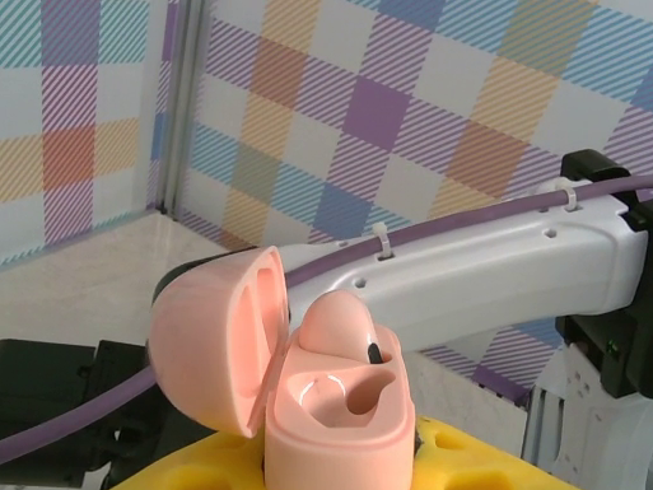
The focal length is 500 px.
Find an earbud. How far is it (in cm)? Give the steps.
Position in the image: (336, 326)
Edge pixels: (305, 316), (374, 331)
Apparent size = √((374 - 305)² + (331 - 316)²) = 71 px
Actual size ≈ 1.3 cm
Distance = focal length × actual size / apparent size = 500 × 1.3 / 71 = 9.2 cm
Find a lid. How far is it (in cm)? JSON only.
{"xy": [218, 335], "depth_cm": 7.3}
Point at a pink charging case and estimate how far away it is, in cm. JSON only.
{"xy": [334, 411], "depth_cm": 7.7}
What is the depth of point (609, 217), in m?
0.230
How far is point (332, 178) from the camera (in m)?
0.822
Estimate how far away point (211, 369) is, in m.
0.072
